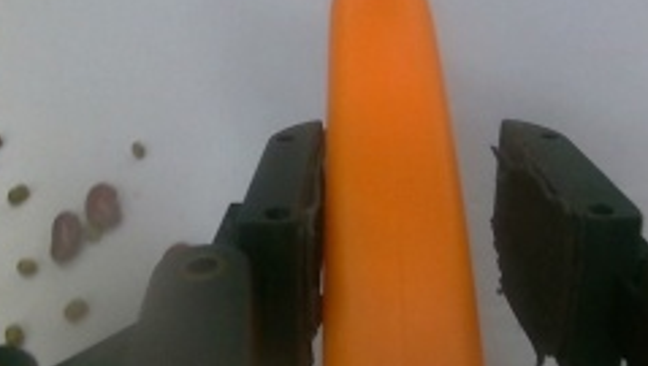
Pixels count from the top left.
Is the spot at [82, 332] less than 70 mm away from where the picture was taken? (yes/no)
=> no
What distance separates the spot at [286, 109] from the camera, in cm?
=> 19.0 cm
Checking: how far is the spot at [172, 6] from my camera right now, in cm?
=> 21.9 cm
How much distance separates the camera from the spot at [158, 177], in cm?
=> 17.9 cm
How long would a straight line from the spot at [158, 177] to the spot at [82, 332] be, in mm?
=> 47 mm
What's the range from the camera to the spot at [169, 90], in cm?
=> 19.7 cm
